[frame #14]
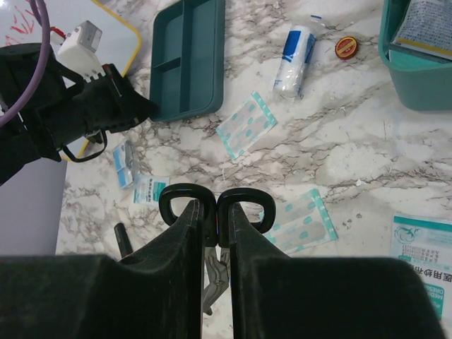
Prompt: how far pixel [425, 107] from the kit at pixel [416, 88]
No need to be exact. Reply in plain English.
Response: It comes to 6 centimetres.

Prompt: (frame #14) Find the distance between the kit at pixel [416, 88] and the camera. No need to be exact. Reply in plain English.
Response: Somewhere near 22 centimetres.

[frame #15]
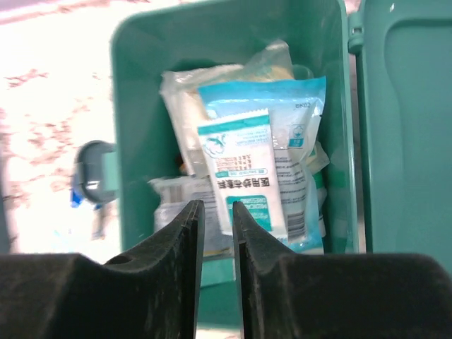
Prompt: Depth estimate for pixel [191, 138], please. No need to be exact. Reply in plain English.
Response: Somewhere near 25 centimetres.

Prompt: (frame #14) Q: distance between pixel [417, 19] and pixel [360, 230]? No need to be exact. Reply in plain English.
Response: They're about 21 centimetres apart.

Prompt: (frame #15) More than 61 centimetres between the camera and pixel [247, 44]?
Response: No.

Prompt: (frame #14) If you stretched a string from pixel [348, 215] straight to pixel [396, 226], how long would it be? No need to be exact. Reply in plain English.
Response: I get 5 centimetres.

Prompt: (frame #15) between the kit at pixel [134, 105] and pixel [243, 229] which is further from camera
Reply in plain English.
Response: The kit at pixel [134, 105] is further away.

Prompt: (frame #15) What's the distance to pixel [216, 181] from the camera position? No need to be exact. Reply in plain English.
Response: Roughly 23 centimetres.

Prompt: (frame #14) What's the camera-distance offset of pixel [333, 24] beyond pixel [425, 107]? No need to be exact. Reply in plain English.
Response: Pixel [333, 24] is farther by 8 centimetres.

